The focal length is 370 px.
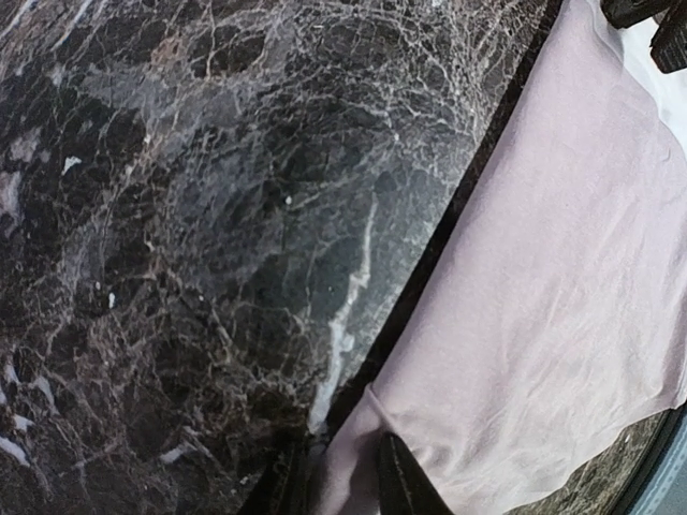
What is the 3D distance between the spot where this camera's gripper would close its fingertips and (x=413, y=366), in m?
0.032

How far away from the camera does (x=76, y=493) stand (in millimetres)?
79

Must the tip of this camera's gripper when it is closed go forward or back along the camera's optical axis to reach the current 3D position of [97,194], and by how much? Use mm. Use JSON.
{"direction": "back", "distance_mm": 17}

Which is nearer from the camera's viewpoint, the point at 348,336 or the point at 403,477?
the point at 403,477

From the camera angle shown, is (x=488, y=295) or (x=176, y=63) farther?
(x=488, y=295)

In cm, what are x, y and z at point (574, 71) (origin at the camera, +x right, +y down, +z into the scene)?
(8.9, -6.9, 10.4)

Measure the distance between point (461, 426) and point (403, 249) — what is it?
0.058 metres

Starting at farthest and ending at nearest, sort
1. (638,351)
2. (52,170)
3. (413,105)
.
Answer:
1. (638,351)
2. (413,105)
3. (52,170)

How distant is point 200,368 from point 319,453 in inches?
1.67

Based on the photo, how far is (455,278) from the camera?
97 millimetres

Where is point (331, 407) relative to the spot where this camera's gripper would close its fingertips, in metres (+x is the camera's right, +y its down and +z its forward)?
(-0.003, -0.013, 0.003)

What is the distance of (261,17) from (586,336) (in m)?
0.149

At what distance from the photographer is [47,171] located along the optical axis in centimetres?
7.1

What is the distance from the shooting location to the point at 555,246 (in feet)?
0.343

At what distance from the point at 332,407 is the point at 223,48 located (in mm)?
98

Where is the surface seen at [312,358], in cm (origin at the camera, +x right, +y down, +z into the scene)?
(-0.6, 2.6, 9.3)

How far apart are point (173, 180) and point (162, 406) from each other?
0.189ft

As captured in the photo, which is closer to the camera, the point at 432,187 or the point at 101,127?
the point at 101,127

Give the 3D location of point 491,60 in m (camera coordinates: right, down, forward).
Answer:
(0.049, -0.063, 0.098)

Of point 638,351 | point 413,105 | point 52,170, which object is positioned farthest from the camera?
point 638,351

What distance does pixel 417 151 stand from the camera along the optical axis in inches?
3.71

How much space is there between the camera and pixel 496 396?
103 millimetres

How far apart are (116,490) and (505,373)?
12.6 centimetres

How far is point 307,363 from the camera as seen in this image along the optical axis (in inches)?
3.65

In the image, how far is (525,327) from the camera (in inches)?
4.08

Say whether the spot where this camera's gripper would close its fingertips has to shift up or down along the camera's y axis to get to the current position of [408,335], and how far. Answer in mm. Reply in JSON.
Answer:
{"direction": "up", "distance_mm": 33}

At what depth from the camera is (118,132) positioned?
75 mm
